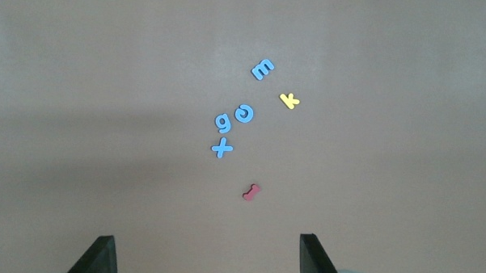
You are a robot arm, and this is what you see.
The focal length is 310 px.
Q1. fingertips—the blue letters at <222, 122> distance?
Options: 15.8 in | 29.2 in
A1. 15.8 in

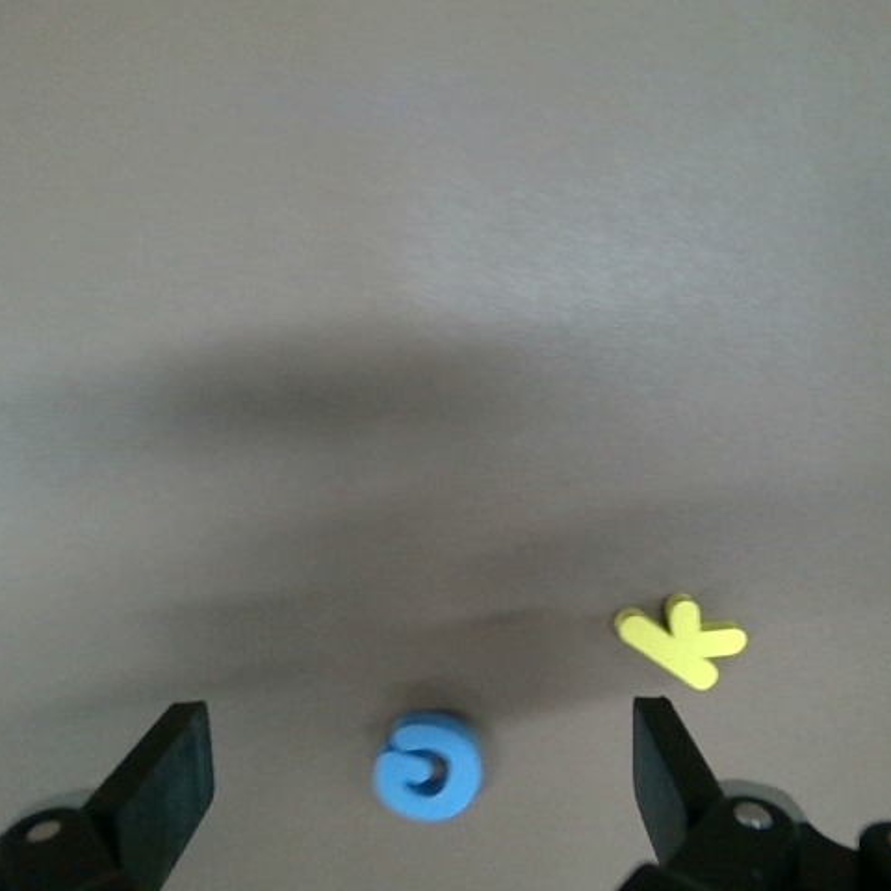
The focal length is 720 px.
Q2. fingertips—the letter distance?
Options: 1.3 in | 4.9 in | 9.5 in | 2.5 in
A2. 2.5 in

